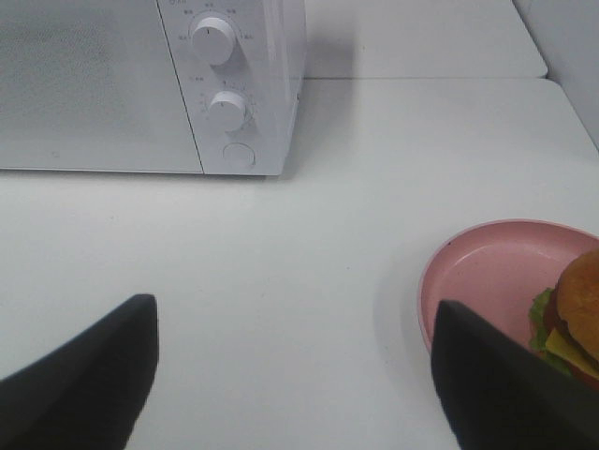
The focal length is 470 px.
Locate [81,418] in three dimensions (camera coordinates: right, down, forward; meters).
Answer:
(-0.034, 0.033, 0.074)

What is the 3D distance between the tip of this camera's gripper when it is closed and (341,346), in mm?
281

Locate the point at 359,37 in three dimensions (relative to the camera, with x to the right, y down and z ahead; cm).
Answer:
(9.7, -27.8, 76.7)

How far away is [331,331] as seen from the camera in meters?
0.397

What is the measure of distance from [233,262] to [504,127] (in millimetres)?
370

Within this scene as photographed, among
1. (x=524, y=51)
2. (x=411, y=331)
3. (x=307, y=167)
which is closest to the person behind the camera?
(x=411, y=331)

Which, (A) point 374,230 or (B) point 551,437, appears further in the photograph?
(A) point 374,230

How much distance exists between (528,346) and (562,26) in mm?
465

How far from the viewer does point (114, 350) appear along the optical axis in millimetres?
88

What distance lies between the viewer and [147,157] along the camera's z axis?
1.708 ft

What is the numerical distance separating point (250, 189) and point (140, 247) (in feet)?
0.434

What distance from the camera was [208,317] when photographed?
16.38 inches

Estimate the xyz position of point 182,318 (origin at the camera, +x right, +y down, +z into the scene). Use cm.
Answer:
(-10.5, 9.8, 41.7)

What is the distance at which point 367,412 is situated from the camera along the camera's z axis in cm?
34.9

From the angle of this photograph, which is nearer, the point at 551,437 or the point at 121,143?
the point at 551,437

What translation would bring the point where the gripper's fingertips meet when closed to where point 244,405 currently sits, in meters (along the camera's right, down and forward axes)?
(-0.043, 0.120, 0.240)

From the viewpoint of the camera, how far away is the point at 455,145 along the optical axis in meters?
0.559

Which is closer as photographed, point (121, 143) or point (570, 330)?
point (570, 330)

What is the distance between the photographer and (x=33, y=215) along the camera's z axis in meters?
0.523

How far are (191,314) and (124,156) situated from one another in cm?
21.0

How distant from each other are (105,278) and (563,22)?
64.6cm

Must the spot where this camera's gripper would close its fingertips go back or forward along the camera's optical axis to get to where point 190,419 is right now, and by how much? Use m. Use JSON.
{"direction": "forward", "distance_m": 0.237}

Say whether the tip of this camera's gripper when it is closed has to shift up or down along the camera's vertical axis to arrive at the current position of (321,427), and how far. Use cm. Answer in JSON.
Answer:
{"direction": "down", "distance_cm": 12.8}

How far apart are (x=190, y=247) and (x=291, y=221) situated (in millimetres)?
106

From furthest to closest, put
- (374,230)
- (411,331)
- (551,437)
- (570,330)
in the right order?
(374,230) > (411,331) > (570,330) > (551,437)

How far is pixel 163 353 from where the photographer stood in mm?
395

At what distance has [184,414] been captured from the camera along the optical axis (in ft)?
1.180
